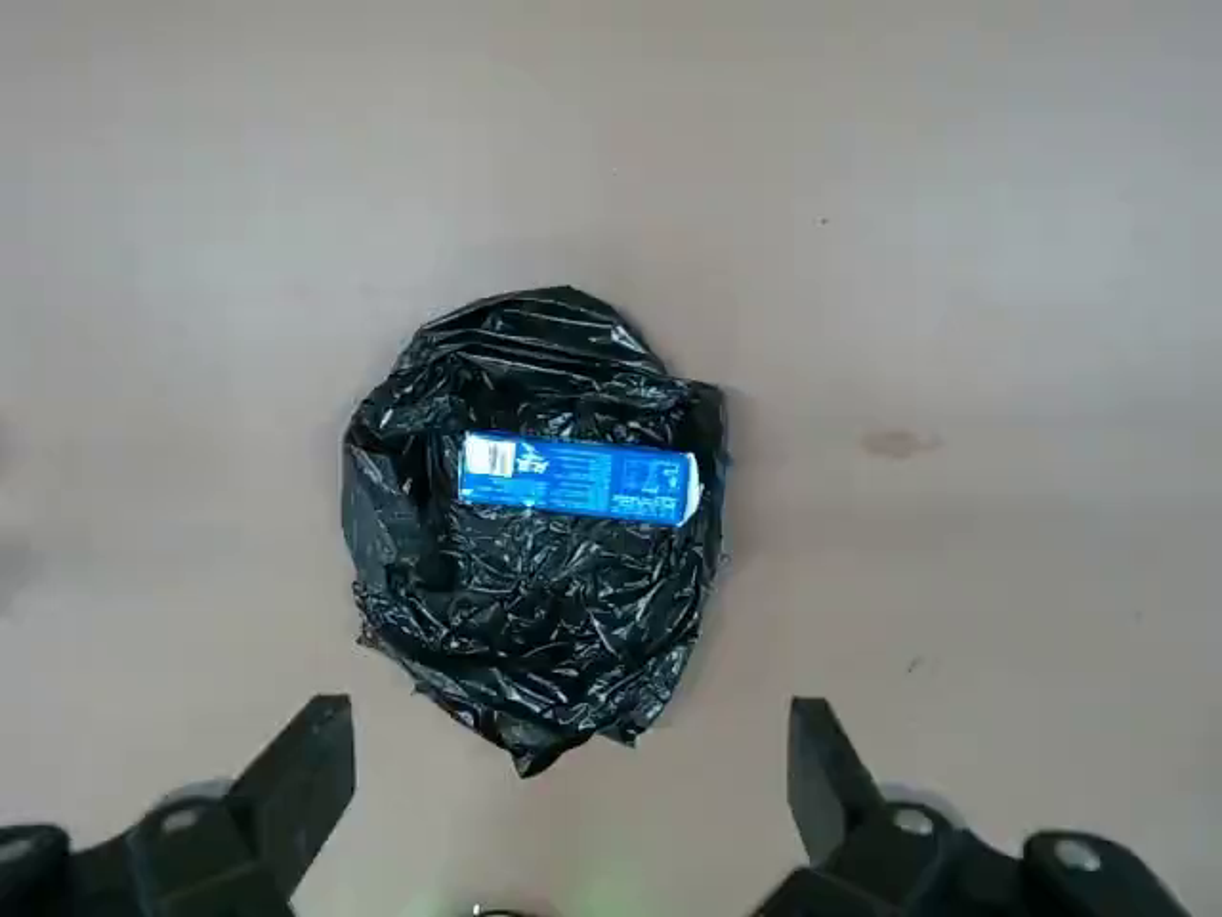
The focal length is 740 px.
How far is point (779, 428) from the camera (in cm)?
62.9
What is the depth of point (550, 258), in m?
0.60
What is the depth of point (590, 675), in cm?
63.9
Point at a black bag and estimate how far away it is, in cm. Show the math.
Pixel: (537, 610)
Opposite edges: (374, 386), (696, 643)
Size in pixels = √((696 - 374)² + (643 - 386)²) = 412 px
Actual size ≈ 33.2 cm
Distance = focal length × actual size / size in pixels = 740 × 33.2 / 412 = 59.6 cm
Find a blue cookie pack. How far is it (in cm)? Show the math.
Pixel: (579, 478)
Opposite edges: (459, 465), (700, 492)
Size in pixels = √((700 - 459)² + (492 - 465)²) = 243 px
Actual size ≈ 18.7 cm
Distance = focal length × actual size / size in pixels = 740 × 18.7 / 243 = 56.9 cm
